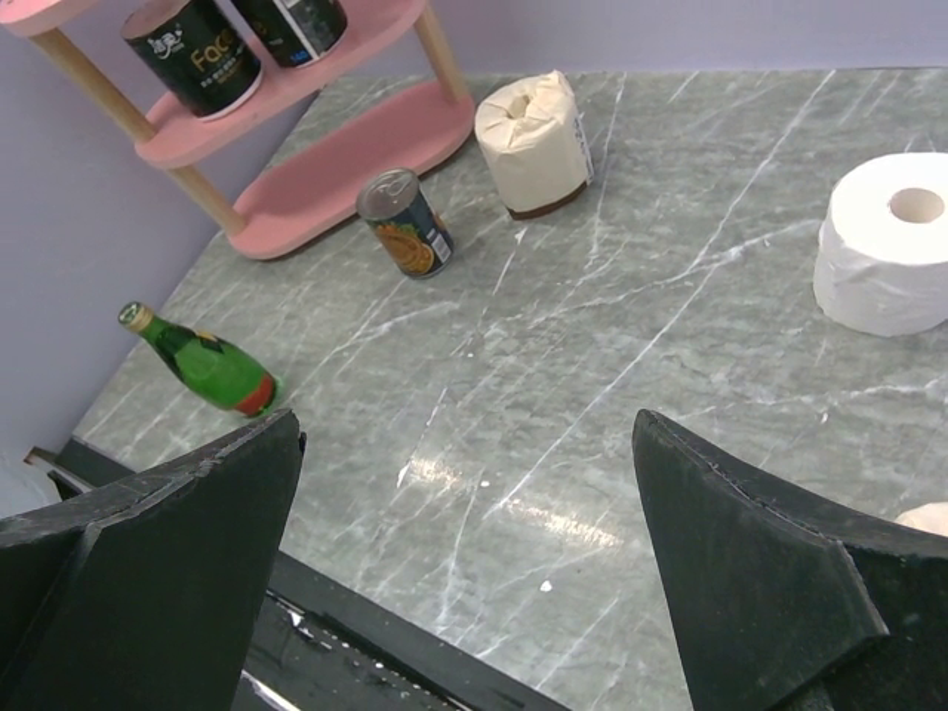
Quick check: the tin can at pixel (393, 206) wider than 5 cm? Yes.
Quick check: width of the green bottle in cm? About 5.6 cm.
Straight-line distance, the tin can at pixel (393, 206) to the green bottle at pixel (209, 363) in cm? About 25.1 cm.
what length is the green bottle
Answer in cm. About 18.4 cm.
I'm curious how long the tin can at pixel (393, 206) is. Answer in cm. About 12.3 cm.
